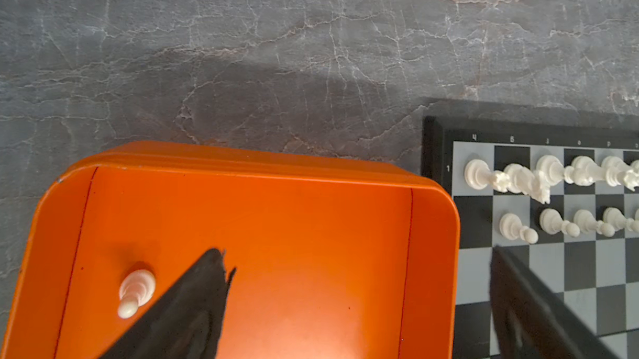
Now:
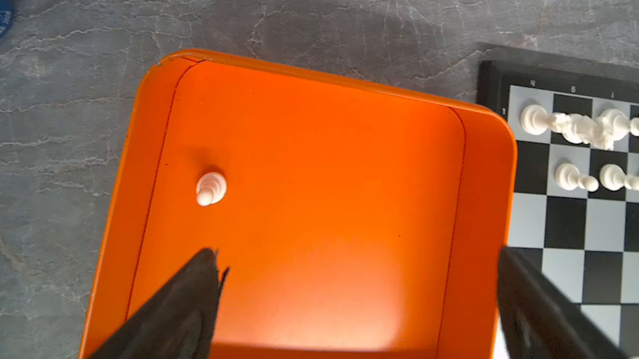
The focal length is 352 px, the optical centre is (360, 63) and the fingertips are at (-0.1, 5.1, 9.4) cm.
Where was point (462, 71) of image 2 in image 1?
[407, 128]
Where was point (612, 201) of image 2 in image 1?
[552, 244]
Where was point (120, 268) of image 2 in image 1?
out of view
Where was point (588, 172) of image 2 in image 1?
[529, 222]
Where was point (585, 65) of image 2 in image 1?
[522, 111]
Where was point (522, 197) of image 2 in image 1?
[468, 252]
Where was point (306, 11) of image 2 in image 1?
[242, 80]
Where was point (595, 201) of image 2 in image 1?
[536, 245]
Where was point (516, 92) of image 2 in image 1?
[459, 148]
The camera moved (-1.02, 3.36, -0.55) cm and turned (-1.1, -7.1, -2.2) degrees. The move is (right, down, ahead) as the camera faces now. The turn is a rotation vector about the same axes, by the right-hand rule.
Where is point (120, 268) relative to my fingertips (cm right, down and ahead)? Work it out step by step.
Same point in image 1: out of view, so can't triangulate
Depth by eye ≈ 16.3 cm
Right of the camera ≈ -11.1 cm
Down from the camera ≈ 8.9 cm
Offset = (right, down, depth) − fingertips = (-11.1, 8.9, 16.3) − (-0.1, 5.1, 9.4) = (-11.0, 3.8, 6.9) cm
If I closed now, would that point be between the fingertips? no
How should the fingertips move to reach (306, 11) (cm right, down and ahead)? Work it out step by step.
Same point in image 1: (242, 80)
Lens distortion: small, but non-square pixels can throw off triangulation
Depth by eye ≈ 22.2 cm
Right of the camera ≈ -3.4 cm
Down from the camera ≈ -3.1 cm
Offset = (right, down, depth) − fingertips = (-3.4, -3.1, 22.2) − (-0.1, 5.1, 9.4) = (-3.3, -8.2, 12.8) cm
If I closed now, would that point be between the fingertips? no
